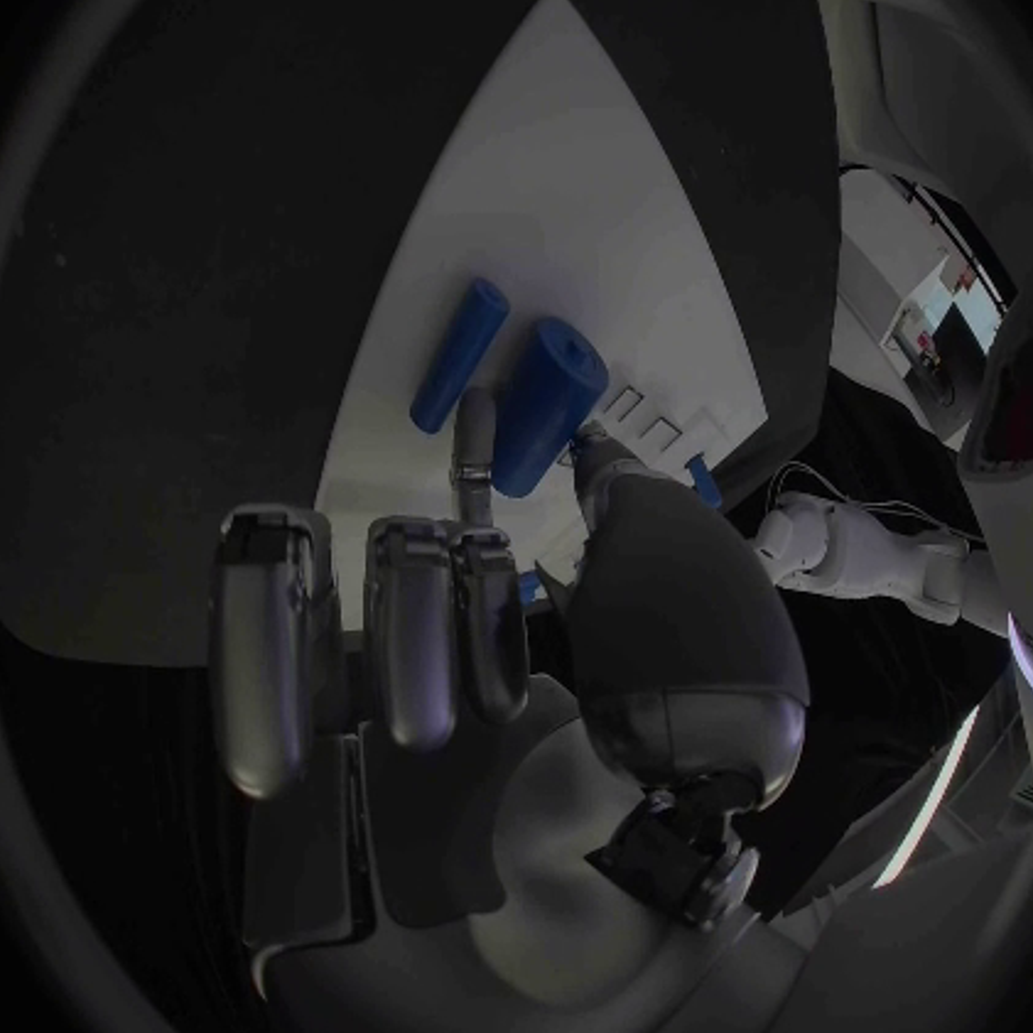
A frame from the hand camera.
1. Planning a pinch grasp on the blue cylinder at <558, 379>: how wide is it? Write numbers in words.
Three centimetres.
